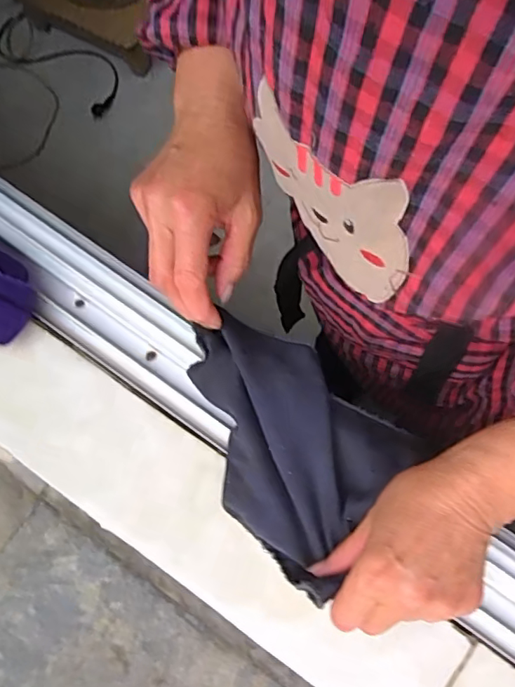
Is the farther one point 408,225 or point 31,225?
point 31,225

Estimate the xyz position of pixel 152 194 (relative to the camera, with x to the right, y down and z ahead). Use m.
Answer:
(-0.066, -0.090, 0.375)

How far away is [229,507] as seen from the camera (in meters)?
0.374

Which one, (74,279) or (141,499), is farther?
(74,279)

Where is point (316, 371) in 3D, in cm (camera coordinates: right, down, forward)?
(4.5, 2.5, 39.5)

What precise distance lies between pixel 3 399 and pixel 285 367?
221mm

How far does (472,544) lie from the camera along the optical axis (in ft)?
0.927

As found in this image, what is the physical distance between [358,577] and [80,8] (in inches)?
79.09

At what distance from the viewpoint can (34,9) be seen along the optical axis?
188.2 centimetres

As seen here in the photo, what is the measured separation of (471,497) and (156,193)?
10.96 inches

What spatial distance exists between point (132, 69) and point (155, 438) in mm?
1720

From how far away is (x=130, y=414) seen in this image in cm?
41.6

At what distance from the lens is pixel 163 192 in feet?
1.212

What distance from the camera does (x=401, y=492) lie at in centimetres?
30.1

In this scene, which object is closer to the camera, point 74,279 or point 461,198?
point 461,198

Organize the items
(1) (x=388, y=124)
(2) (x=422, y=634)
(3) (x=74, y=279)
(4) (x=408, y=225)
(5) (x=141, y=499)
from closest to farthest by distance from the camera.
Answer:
(1) (x=388, y=124), (4) (x=408, y=225), (2) (x=422, y=634), (5) (x=141, y=499), (3) (x=74, y=279)

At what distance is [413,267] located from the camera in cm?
27.5

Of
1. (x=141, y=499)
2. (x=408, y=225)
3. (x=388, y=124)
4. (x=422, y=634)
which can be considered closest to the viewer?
(x=388, y=124)

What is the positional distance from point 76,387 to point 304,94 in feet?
0.933

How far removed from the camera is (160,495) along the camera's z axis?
1.269 feet

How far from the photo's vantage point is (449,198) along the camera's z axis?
240 mm

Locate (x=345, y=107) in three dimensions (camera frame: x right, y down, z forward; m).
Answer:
(0.037, -0.091, 0.229)

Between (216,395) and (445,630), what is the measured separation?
241 mm
